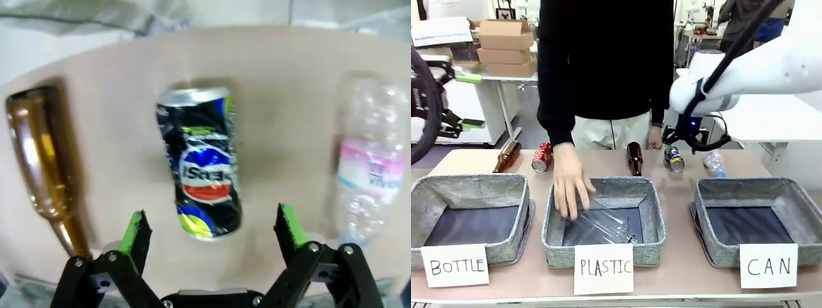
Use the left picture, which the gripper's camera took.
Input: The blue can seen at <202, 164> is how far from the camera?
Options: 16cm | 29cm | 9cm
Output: 16cm
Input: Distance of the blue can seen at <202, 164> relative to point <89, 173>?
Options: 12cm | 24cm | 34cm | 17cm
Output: 12cm
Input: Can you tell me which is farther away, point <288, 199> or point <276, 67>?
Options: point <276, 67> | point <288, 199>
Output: point <288, 199>
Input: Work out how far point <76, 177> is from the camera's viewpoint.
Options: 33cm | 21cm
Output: 21cm
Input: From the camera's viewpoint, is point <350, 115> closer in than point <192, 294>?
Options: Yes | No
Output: No
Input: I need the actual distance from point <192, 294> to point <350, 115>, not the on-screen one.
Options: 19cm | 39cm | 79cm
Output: 19cm
